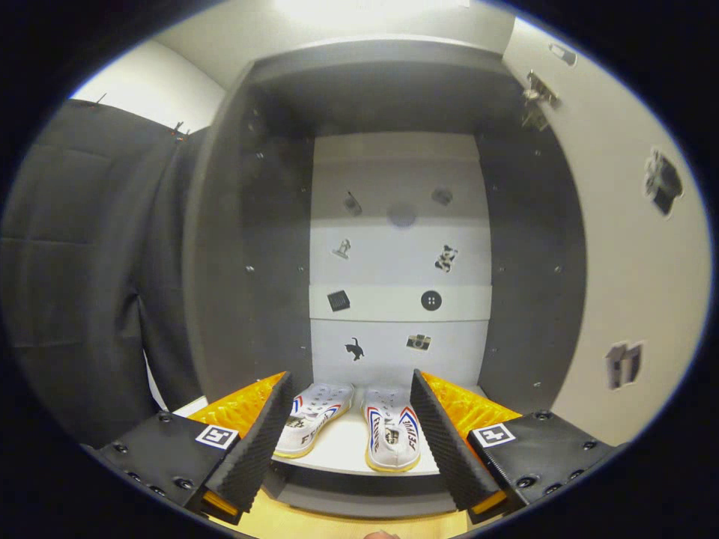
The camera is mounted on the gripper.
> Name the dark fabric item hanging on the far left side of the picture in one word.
curtain
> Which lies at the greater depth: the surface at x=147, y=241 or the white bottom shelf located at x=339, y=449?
I'd go with the surface at x=147, y=241.
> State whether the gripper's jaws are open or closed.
open
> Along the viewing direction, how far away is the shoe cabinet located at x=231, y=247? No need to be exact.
22 centimeters, roughly.
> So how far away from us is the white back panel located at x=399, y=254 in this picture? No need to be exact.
I'd say 43 centimeters.
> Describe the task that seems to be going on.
The gripper is placing or picking up a pair of shoes on a shelf.
